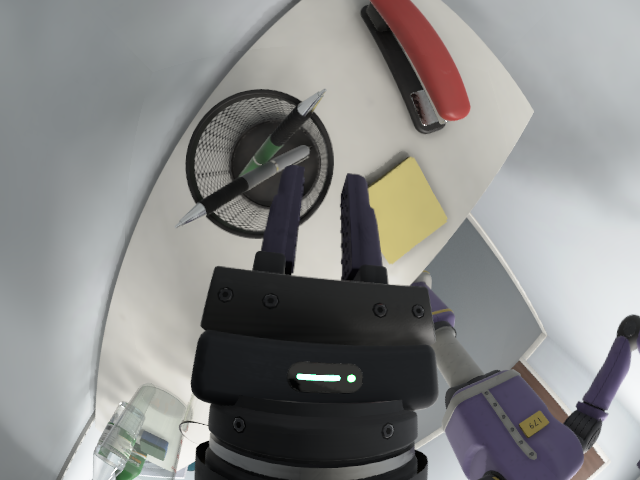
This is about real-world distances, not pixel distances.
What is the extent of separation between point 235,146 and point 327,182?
0.389 feet

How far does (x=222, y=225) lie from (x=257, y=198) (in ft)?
0.312

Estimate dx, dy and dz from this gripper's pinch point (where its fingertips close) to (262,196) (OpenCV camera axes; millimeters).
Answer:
(-54, -9, 93)

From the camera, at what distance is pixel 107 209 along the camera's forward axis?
169mm

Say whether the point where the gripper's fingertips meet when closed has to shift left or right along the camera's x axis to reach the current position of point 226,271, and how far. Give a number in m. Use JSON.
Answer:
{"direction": "left", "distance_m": 0.029}

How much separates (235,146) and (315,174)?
3.01 inches

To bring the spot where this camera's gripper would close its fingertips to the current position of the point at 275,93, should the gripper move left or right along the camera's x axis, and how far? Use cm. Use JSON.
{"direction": "left", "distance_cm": 2.5}

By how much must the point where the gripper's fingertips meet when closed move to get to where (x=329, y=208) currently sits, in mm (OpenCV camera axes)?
(7, 1, 104)

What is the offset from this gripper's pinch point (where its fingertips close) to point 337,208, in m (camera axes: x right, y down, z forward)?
(0.015, 0.001, 0.105)

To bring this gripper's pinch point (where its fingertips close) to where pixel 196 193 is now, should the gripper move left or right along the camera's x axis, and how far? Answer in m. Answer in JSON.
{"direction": "left", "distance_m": 0.071}

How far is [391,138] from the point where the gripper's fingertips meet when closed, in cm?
12.8

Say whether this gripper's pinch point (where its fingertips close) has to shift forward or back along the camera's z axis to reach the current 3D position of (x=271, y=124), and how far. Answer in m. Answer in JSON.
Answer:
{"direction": "forward", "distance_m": 0.074}

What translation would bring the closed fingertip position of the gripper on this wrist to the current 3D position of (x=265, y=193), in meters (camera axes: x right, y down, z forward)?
(-0.051, -0.012, 0.093)

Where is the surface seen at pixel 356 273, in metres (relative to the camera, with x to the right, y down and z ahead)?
(0.014, 0.013, 0.092)

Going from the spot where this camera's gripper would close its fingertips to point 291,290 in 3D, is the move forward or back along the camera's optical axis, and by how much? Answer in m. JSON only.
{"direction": "back", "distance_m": 0.058}

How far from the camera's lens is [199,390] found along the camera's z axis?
48 millimetres

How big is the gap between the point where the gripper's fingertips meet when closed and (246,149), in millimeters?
116

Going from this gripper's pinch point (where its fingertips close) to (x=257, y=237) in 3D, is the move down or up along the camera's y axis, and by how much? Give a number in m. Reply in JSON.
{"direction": "down", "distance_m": 0.029}

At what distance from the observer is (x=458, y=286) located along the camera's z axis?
1.801 meters

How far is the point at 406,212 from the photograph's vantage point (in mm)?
227
